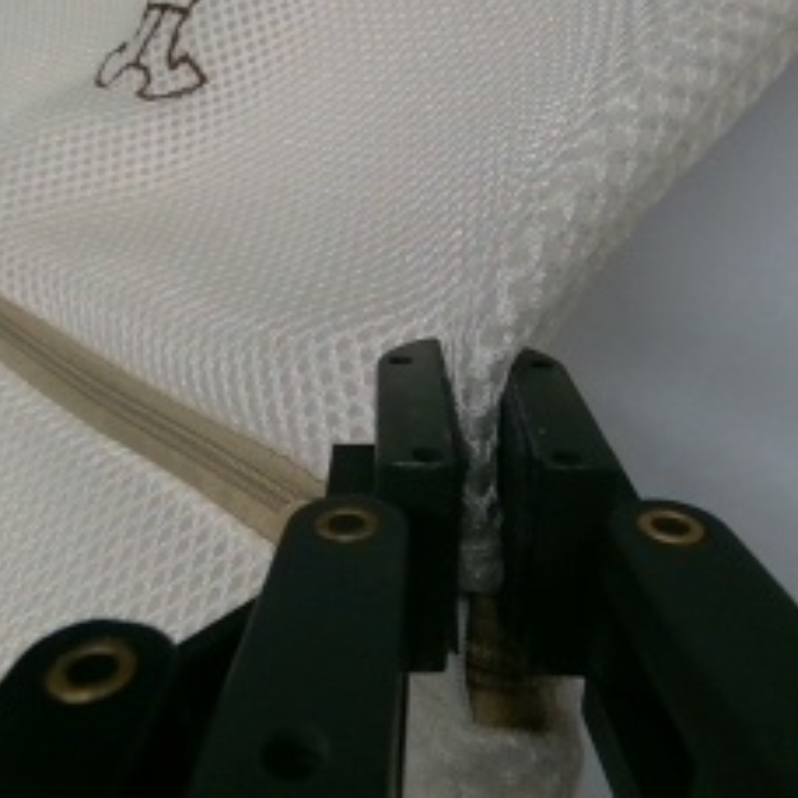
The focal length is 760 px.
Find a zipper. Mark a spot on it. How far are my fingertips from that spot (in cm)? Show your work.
Where the fingertips would meet: pixel (458, 422), depth ~ 11.2 cm
Zipper: pixel (243, 474), depth ~ 16.1 cm
Ahead = object depth - fingertip depth = 16.1 - 11.2 = 4.9 cm
Right of the fingertips ~ -4.1 cm
Down from the fingertips ~ 1.4 cm
Total distance = sqrt(ahead**2 + right**2 + down**2) = sqrt(4.9**2 + (-4.1)**2 + 1.4**2) = 6.5 cm
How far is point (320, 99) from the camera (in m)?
0.21
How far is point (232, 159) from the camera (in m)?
0.21
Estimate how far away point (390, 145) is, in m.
0.19
